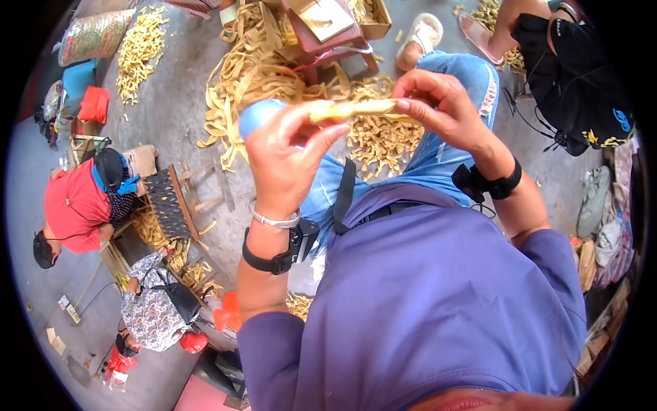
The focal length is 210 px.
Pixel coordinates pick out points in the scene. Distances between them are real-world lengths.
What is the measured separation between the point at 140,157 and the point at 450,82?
1.28m

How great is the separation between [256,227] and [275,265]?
0.06 meters

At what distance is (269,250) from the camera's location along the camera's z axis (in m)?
0.23

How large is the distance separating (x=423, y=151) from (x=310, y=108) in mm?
321

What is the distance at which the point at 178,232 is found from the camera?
76.6cm

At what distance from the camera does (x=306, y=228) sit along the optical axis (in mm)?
289

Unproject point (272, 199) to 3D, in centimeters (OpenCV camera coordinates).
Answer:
(-5.0, -0.3, 19.2)

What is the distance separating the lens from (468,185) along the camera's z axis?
252mm

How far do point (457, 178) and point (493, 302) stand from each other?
18.4 centimetres

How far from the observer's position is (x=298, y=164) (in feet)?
0.60

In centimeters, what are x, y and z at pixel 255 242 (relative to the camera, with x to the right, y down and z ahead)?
(-8.0, 4.6, 22.8)

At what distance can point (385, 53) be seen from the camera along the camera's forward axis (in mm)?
647

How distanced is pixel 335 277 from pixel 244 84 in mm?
757

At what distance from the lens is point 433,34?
1.556 feet

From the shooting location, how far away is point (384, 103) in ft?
0.63

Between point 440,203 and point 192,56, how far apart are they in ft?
4.03

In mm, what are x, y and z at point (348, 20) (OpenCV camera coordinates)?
(40, -326, 271)

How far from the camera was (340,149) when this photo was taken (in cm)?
79.4
